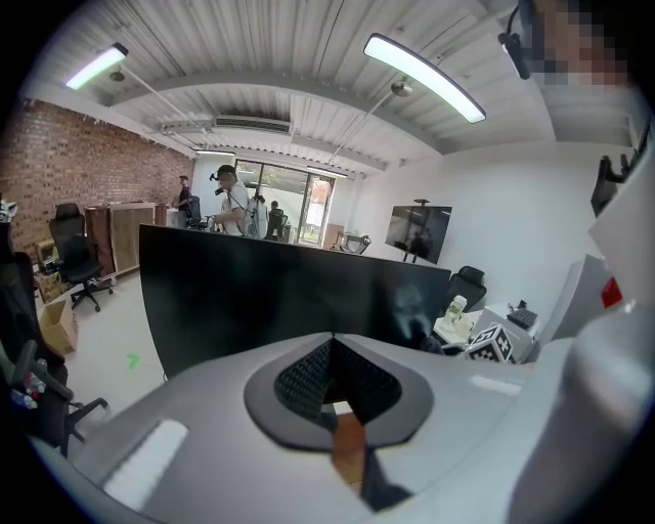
Say the depth of pixel (210,169).
around 3.70 m
Camera-to-pixel (262,166) range?
around 4.38 m
Estimate how far from the lens pixel (224,236) is.
around 0.18 m
Work out how far pixel (292,237) is from the camera's viewpoint.
around 4.41 m
Distance from camera to pixel (449,229) minus distance to pixel (274,281): what is it?
around 1.68 m
